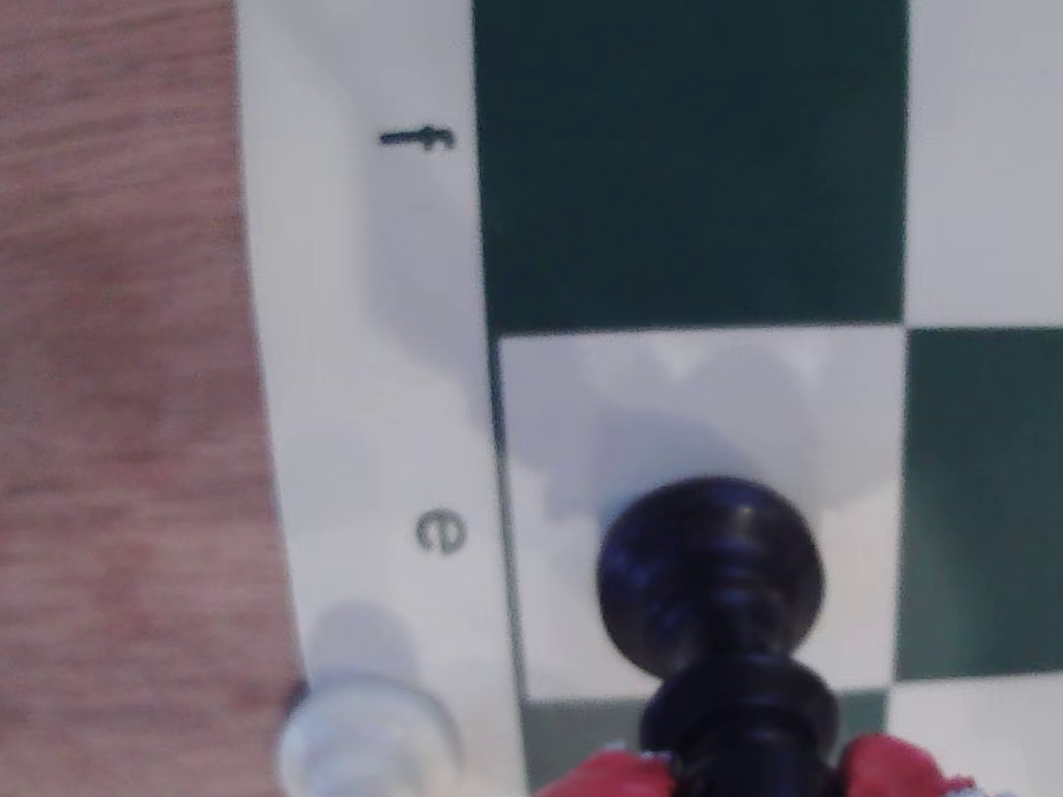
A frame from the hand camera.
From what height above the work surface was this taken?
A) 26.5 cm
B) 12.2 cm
B)
